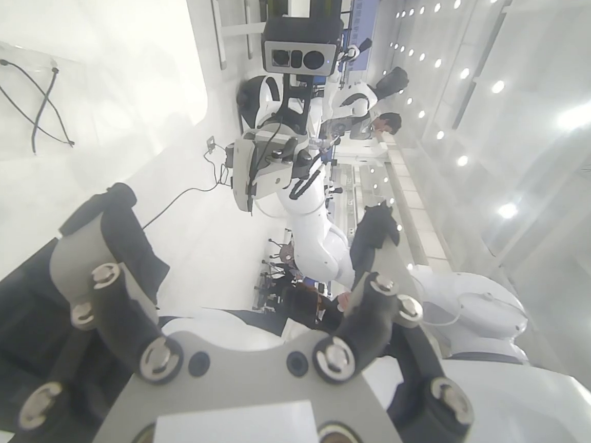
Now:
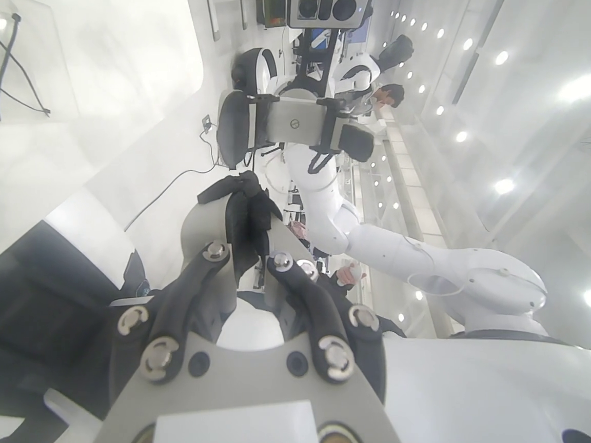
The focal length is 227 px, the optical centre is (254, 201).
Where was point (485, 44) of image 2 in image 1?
[481, 74]
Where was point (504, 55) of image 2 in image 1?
[500, 84]
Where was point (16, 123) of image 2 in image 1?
[46, 154]
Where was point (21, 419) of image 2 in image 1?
[11, 434]
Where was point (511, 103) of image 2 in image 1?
[509, 130]
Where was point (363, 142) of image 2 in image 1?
moved
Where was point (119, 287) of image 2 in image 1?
hidden
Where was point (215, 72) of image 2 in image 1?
[222, 97]
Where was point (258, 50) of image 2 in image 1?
[262, 78]
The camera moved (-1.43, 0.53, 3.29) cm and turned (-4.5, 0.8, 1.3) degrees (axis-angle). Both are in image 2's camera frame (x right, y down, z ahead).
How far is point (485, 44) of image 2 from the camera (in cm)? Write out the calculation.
In image 1: (481, 74)
Lens distortion: small
With the camera's turn undone = (481, 74) rotated by (4.5, -0.8, -1.3) degrees = (483, 46)
Shift in x = 483 - 485 = -2 px, too small to triangulate
Estimated depth ≈ 398.2 cm
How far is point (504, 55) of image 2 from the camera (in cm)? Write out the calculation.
In image 1: (500, 84)
Lens distortion: small
With the camera's turn undone = (500, 84) rotated by (4.5, -0.8, -1.3) degrees = (501, 57)
Shift in x = 501 - 504 = -3 px, too small to triangulate
Estimated depth ≈ 365.8 cm
